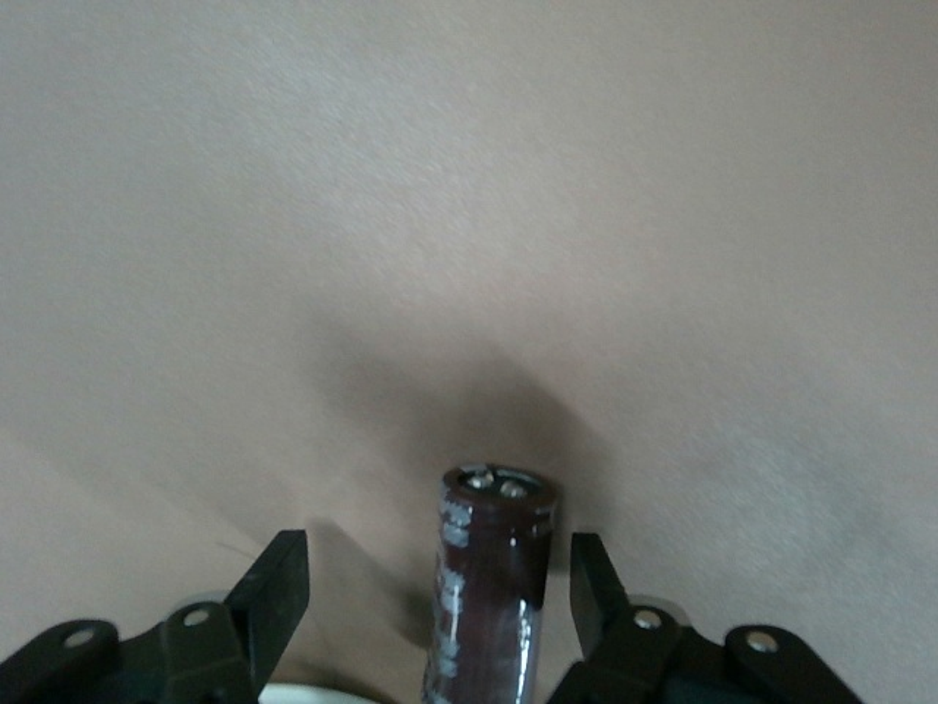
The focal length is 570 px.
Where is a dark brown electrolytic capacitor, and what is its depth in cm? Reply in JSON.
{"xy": [496, 509], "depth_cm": 12.6}
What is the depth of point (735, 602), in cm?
15.7
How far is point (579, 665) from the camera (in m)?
0.090
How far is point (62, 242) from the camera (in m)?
0.158
